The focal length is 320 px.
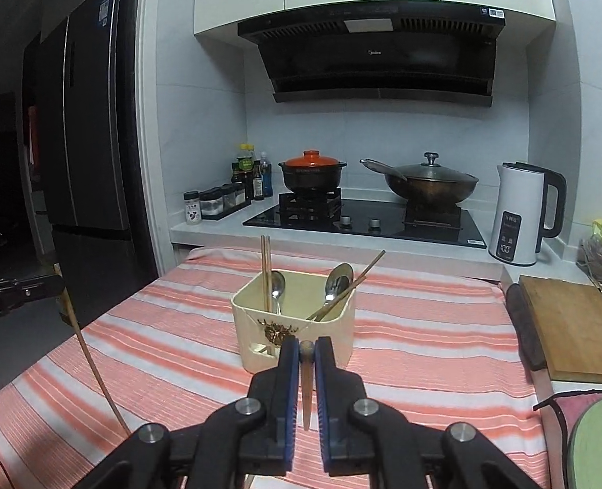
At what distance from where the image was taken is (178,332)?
0.56 m

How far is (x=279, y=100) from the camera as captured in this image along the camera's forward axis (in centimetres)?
126.4

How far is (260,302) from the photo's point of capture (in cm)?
50.0

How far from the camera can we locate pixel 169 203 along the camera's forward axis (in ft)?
3.31

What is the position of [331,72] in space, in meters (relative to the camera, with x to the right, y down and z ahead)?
(0.114, -0.655, 1.068)

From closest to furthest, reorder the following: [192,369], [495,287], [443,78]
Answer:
[192,369] → [495,287] → [443,78]

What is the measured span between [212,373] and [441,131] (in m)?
1.18

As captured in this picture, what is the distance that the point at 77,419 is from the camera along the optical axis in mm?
330

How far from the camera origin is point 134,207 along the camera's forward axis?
958 mm

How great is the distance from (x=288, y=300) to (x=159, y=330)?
27.2 cm

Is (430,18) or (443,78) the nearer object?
(430,18)

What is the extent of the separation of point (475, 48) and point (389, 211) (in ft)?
2.27

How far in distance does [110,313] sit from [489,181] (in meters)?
1.38

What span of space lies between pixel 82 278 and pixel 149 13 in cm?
126.4

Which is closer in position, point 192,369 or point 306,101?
point 192,369

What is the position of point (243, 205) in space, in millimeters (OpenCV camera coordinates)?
(-238, -162, 1277)

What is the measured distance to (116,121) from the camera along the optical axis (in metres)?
0.88

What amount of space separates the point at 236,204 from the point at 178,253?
1.028ft

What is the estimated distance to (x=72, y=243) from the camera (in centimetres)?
126.4

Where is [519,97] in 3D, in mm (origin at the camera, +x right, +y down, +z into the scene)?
(875, -609, 941)

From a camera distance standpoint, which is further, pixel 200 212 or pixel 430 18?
pixel 200 212

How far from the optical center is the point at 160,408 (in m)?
0.38

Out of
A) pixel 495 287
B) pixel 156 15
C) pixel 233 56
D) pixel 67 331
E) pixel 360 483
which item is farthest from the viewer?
pixel 67 331
